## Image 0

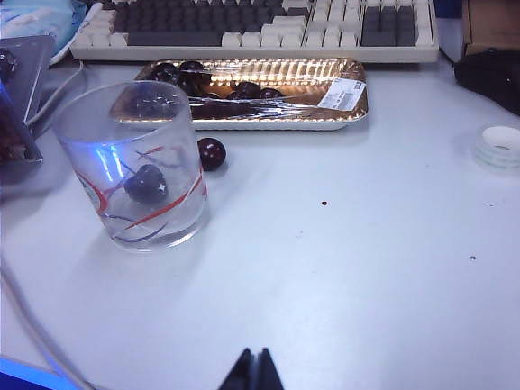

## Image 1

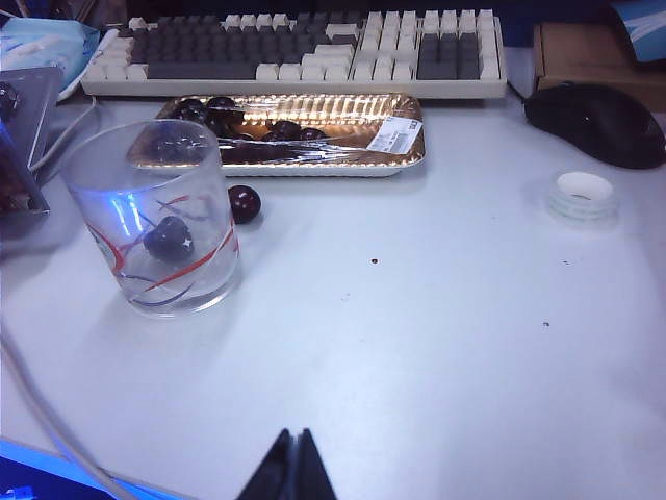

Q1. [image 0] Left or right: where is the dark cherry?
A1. left

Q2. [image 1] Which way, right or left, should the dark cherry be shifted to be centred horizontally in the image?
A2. right

